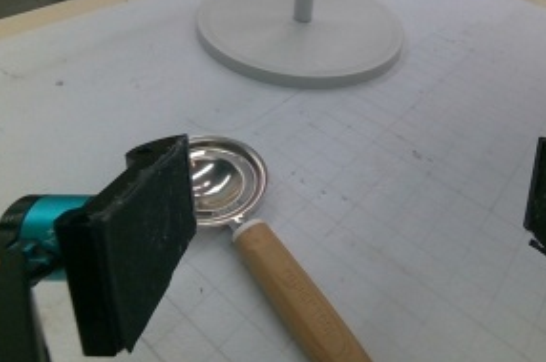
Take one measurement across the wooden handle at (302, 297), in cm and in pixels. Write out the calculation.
True size ~ 2.2 cm
Opposite edges: (279, 315), (316, 287)
Size in the image = sqrt((316 - 279)**2 + (315 - 287)**2) = 46 px
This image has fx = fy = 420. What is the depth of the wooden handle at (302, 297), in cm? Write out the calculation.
Distance from the camera = focal length * true size / size in the image = 420 * 2.2 / 46 = 20.1 cm
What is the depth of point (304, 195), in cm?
27.0
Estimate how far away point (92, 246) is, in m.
0.060
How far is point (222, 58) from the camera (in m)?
0.363
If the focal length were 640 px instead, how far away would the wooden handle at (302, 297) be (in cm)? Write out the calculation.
Distance from the camera = focal length * true size / size in the image = 640 * 2.2 / 46 = 30.6 cm
